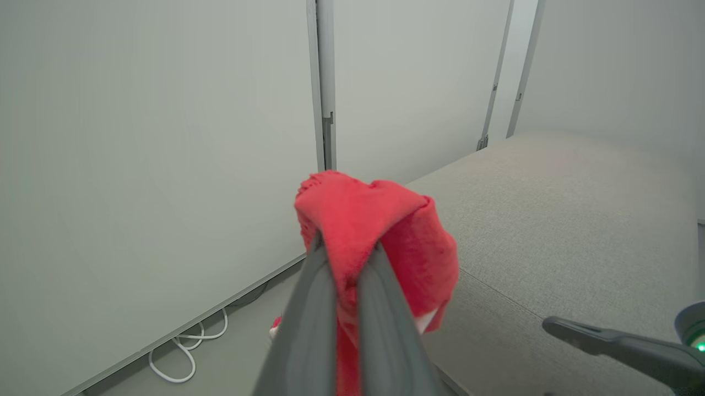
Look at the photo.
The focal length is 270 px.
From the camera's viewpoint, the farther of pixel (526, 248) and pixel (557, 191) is pixel (557, 191).
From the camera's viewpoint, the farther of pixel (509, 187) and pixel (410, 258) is pixel (509, 187).
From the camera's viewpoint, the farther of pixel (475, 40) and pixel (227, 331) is pixel (475, 40).
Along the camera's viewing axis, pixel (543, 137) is 1021 mm out.
